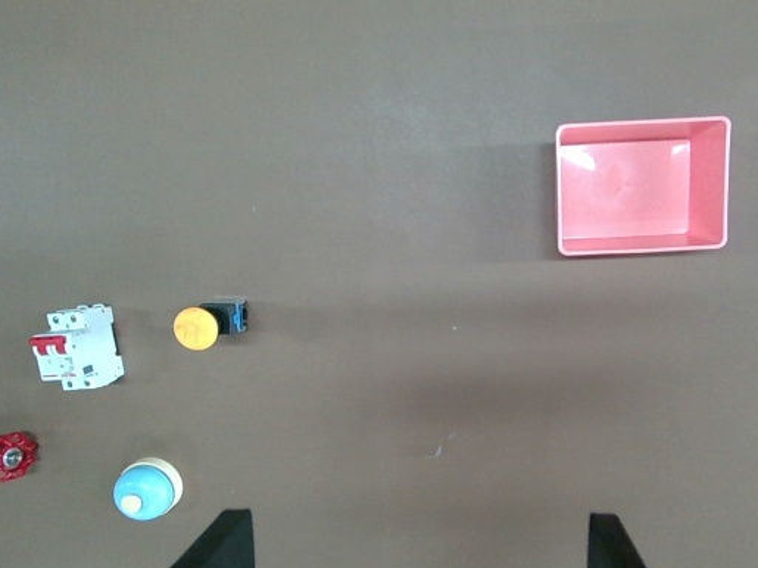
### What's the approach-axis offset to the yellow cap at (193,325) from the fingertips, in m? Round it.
Around 0.35 m

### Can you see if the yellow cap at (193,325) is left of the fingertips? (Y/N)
Y

